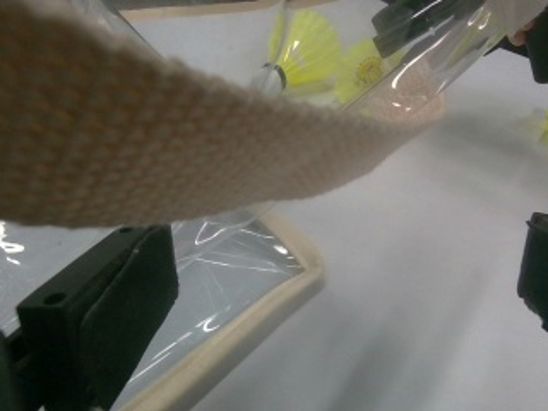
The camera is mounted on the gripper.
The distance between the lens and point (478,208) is 23 centimeters.
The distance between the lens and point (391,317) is 17 centimeters.
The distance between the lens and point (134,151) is 4 centimeters.
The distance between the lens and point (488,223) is 22 centimeters.
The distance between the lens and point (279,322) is 16 centimeters.
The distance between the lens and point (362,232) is 21 centimeters.
